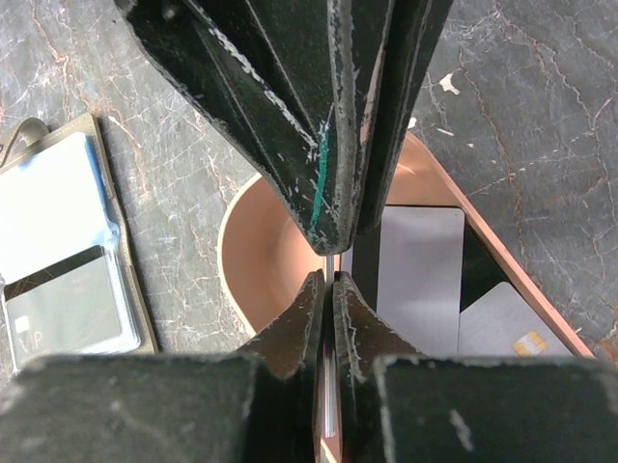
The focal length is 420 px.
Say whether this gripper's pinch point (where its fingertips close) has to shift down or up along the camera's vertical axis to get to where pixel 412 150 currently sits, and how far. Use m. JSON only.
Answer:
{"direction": "up", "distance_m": 0.050}

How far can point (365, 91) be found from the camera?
0.087 meters

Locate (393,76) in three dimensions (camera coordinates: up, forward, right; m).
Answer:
(0.034, 0.090, 0.019)

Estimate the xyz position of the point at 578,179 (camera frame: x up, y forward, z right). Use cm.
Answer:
(2.2, 16.9, 11.4)

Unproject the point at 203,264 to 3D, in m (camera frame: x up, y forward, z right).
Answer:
(-0.018, 0.236, -0.058)

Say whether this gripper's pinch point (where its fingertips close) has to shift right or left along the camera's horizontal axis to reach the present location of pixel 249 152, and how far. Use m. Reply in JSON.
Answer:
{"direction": "left", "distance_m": 0.024}

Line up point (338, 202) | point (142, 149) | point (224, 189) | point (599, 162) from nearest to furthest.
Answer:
1. point (338, 202)
2. point (599, 162)
3. point (224, 189)
4. point (142, 149)

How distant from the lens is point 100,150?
10.20 inches

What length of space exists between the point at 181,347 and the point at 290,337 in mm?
172

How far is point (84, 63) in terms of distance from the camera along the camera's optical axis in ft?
0.905

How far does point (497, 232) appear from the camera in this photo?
180mm

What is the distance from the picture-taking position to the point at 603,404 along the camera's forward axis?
0.097 ft

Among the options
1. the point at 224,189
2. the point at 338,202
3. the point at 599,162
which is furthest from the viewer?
the point at 224,189

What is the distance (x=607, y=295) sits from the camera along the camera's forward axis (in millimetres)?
163

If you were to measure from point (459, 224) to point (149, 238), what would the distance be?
0.175 metres

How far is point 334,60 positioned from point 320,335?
5.7 centimetres

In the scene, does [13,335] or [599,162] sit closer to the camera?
[599,162]

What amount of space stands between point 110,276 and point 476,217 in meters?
0.201

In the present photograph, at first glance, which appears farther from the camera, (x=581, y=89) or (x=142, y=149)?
(x=142, y=149)

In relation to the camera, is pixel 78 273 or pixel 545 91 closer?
pixel 545 91

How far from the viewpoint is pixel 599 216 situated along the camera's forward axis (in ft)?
0.543

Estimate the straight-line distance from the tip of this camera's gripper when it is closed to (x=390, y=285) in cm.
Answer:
4.6

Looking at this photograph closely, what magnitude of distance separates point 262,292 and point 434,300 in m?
0.078

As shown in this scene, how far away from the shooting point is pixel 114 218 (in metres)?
0.254

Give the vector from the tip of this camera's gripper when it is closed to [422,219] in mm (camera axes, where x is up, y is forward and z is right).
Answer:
(23, 30, 42)

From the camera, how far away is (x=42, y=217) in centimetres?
26.6

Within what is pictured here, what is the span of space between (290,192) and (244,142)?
1.8cm
